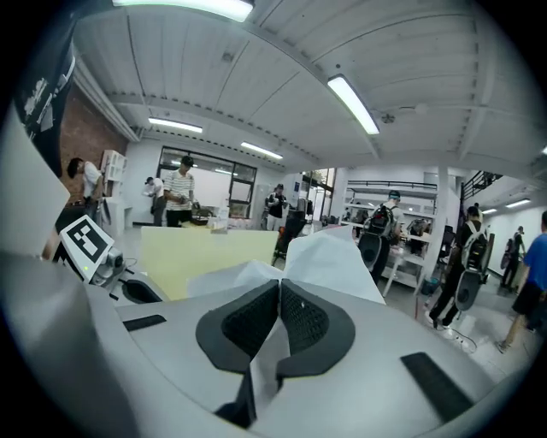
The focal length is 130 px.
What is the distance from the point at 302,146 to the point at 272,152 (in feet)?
2.796

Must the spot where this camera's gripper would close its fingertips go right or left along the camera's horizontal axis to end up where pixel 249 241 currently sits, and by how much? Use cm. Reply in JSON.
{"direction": "left", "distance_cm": 7.1}

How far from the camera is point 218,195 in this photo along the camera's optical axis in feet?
14.127

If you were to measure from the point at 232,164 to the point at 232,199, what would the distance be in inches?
51.13

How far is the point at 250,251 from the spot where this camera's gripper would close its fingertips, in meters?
0.228

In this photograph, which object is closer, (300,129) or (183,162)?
(183,162)

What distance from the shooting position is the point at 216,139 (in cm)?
332.0

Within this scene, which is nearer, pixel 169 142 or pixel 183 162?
pixel 183 162

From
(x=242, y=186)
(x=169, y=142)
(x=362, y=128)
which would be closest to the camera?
(x=362, y=128)

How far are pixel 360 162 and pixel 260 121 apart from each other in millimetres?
2678

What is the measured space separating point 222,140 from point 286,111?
2.406 metres

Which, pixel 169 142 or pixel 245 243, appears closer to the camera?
pixel 245 243

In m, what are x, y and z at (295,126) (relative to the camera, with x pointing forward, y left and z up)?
(2.330, -0.305, 1.902)

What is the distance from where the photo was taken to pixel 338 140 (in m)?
2.521

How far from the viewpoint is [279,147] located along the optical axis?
3318 mm

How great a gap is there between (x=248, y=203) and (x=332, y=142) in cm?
364.8

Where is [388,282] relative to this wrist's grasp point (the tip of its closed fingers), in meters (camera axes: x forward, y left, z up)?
(1.391, -1.650, -0.932)

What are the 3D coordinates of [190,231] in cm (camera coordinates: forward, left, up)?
(23.0, 18.3, -2.7)

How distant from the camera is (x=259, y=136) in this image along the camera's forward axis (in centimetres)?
265.8

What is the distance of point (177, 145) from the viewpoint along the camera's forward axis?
3.072m

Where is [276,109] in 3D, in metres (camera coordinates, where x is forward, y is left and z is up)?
(1.875, 0.071, 1.923)

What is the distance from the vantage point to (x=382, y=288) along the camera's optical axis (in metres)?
1.704

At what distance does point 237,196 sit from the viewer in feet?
15.603

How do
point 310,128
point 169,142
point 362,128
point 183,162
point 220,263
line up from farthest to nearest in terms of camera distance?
point 169,142, point 310,128, point 362,128, point 183,162, point 220,263

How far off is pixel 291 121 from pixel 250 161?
2661 mm

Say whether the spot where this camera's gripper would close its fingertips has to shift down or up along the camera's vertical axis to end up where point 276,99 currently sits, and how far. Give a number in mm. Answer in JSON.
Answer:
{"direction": "up", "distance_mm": 1952}

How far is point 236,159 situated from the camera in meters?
4.212
